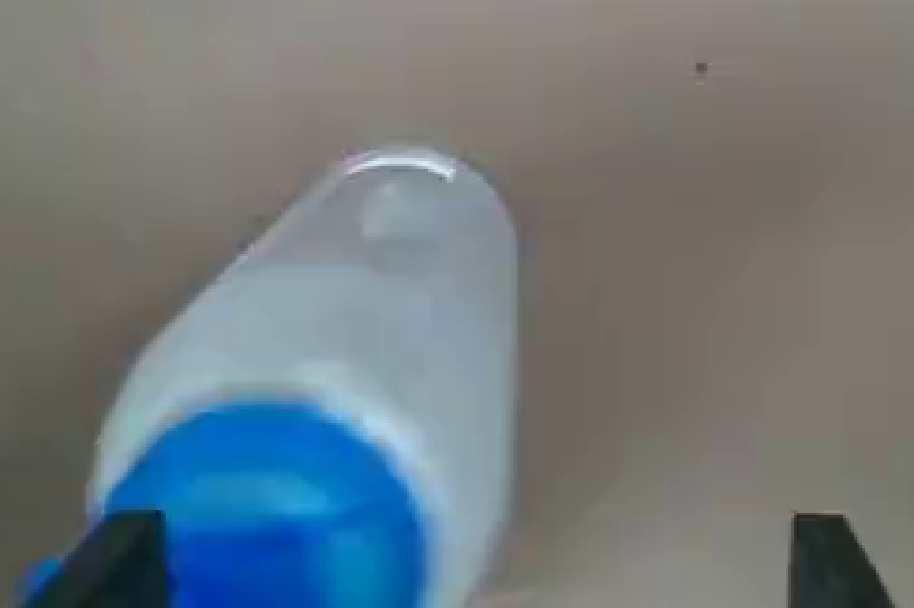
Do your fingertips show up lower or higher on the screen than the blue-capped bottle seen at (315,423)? lower
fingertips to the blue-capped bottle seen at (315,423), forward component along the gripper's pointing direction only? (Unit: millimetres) 33 mm
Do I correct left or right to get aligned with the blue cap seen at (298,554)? left
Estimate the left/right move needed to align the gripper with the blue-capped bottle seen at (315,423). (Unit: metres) left by 0.033 m
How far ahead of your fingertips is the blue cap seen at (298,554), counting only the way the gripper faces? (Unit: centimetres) 1.5 cm
